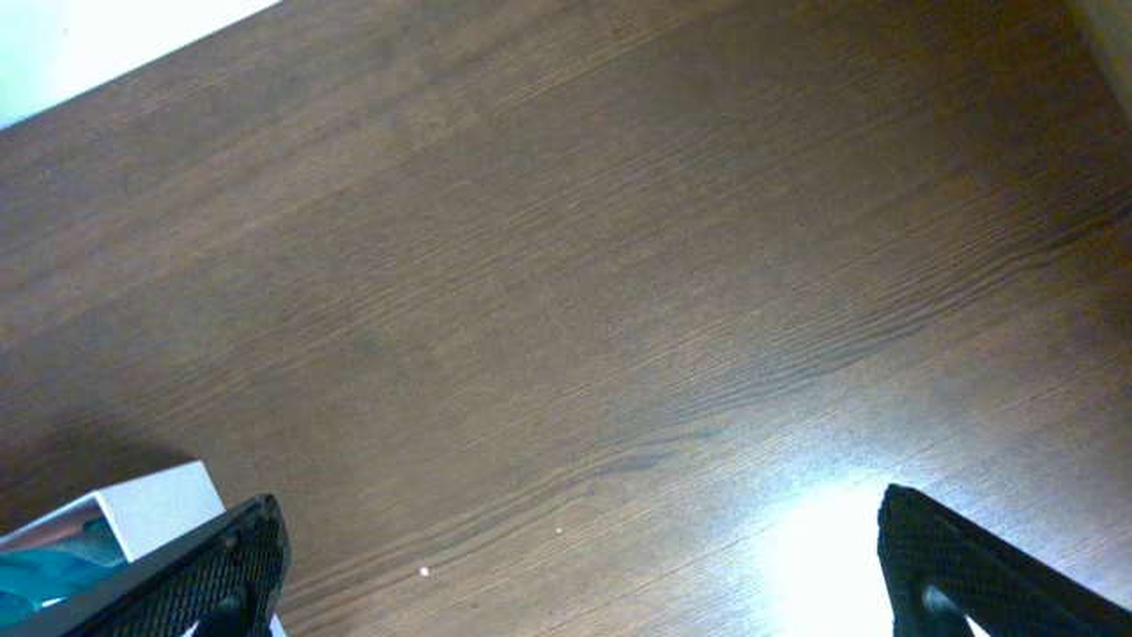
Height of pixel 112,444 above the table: 0.0 inches
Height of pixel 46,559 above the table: 3.3 inches
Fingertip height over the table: 12.2 inches
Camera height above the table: 16.0 inches
